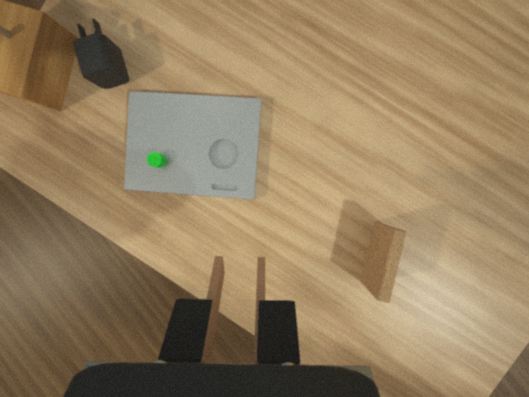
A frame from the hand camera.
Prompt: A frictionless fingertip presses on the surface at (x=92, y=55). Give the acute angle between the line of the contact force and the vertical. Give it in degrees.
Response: 0

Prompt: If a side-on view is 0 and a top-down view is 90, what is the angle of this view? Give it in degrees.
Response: 87

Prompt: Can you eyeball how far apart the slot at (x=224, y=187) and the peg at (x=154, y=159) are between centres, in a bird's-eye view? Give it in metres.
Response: 0.059

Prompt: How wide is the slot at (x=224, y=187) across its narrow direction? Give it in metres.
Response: 0.005

